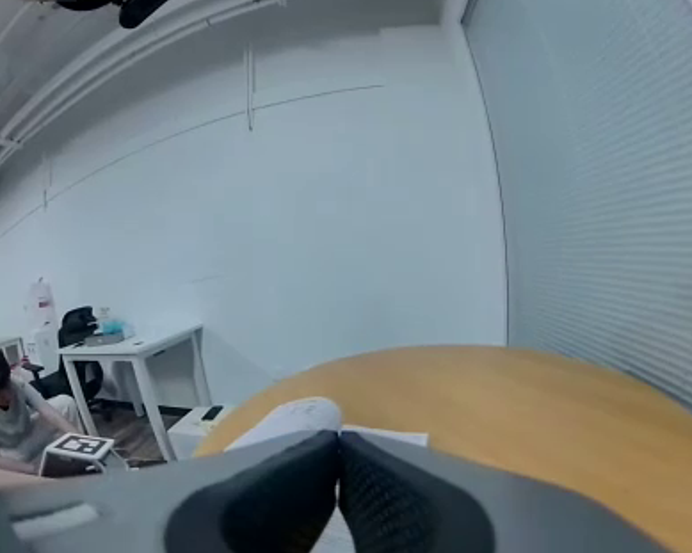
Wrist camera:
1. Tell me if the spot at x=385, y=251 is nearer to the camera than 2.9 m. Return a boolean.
true
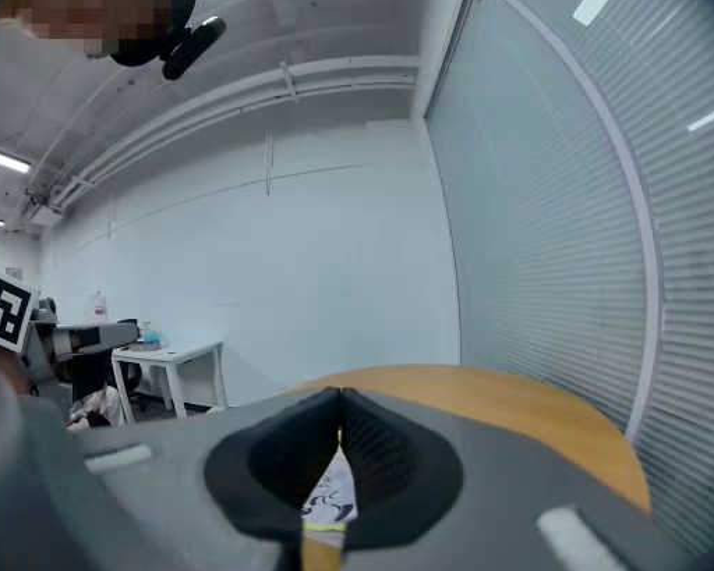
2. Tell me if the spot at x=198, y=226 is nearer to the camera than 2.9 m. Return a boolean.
true
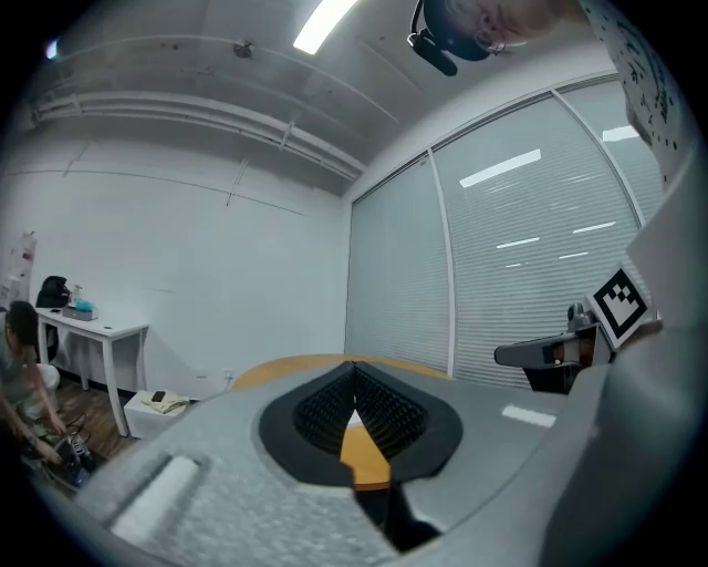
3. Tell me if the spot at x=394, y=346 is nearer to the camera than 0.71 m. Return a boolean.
false
